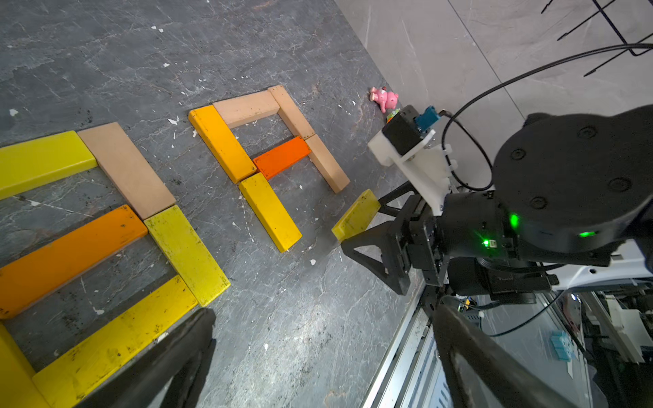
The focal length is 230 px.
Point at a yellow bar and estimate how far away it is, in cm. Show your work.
Position in the image: (270, 211)
Endpoints: (248, 178), (292, 245)
Apparent size = sqrt((292 - 248)^2 + (245 - 178)^2) = 80 px
Real size: about 9.0 cm
Distance from the camera = focal length * real size / apparent size = 230 * 9.0 / 80 = 25.9 cm
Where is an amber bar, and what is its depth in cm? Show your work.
Position in the image: (222, 143)
Endpoints: (210, 150), (233, 134)
Apparent size = sqrt((233 - 210)^2 + (150 - 134)^2) = 28 px
Real size: about 3.2 cm
Distance from the camera = focal length * real size / apparent size = 230 * 3.2 / 28 = 26.3 cm
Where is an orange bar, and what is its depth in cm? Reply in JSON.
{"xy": [281, 156], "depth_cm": 30.6}
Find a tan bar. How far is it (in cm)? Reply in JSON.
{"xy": [247, 107], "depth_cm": 30.3}
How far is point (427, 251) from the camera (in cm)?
19.9
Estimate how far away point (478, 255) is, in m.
0.199
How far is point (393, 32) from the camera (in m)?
0.607
